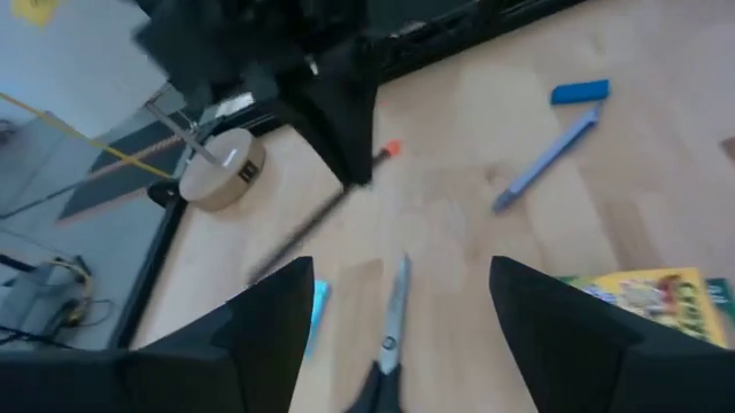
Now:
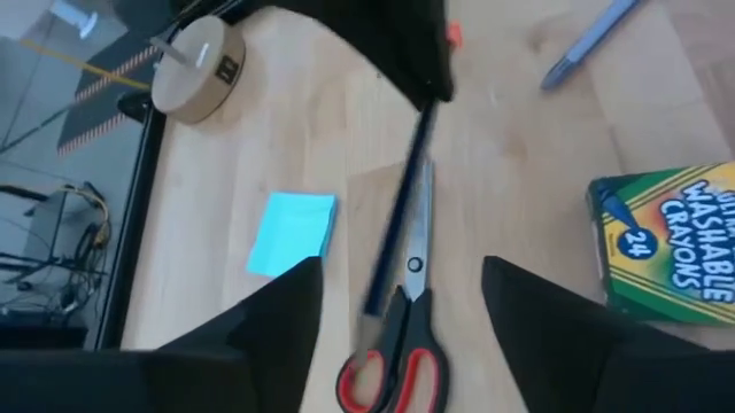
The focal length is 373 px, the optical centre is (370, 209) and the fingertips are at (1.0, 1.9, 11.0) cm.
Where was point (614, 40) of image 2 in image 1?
[543, 180]
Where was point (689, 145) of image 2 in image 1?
[592, 260]
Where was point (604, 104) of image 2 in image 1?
[535, 227]
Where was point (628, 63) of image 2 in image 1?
[552, 198]
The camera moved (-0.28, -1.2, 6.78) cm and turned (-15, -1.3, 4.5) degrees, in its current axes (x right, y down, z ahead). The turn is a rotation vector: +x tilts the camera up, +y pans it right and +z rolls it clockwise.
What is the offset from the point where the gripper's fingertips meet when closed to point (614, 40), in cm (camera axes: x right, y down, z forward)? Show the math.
Same point in image 1: (543, 180)
Lens distortion: small
With the camera's turn undone = (543, 180) rotated by (15, 1.3, -4.5) degrees = (558, 61)
Disparity in x = 558 - 614 = -56 px
Pixels from centre = 558 - 370 = 188 px
Depth = (focal length * move right - pixels from centre * move ahead) / disparity = (373 * (-0.28) - 188 * 6.78) / (-56) = (-104.44 - 1274.64) / (-56) = -1379.08 / (-56) = 24.6 cm
Right of the camera: about 16.4 cm
Down from the camera: about -11.3 cm
Offset = (right, down, depth) - fingertips = (16.4, -11.3, 24.6) - (1.0, 1.9, 11.0) = (15.4, -13.2, 13.6) cm
Would closing now pinch that exact spot? no
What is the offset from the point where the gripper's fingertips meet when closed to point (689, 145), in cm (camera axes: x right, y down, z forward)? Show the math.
Same point in image 1: (592, 260)
Lens distortion: small
With the camera's turn undone = (592, 260) rotated by (15, 1.3, -4.5) degrees = (604, 144)
Disparity in x = 604 - 689 = -85 px
Pixels from centre = 604 - 370 = 234 px
Depth = (focal length * move right - pixels from centre * move ahead) / disparity = (373 * (-0.28) - 234 * 6.78) / (-85) = (-104.44 - 1586.52) / (-85) = -1690.96 / (-85) = 19.9 cm
Right of the camera: about 17.3 cm
Down from the camera: about -3.5 cm
Offset = (right, down, depth) - fingertips = (17.3, -3.5, 19.9) - (1.0, 1.9, 11.0) = (16.3, -5.4, 8.9) cm
Would closing now pinch that exact spot? no
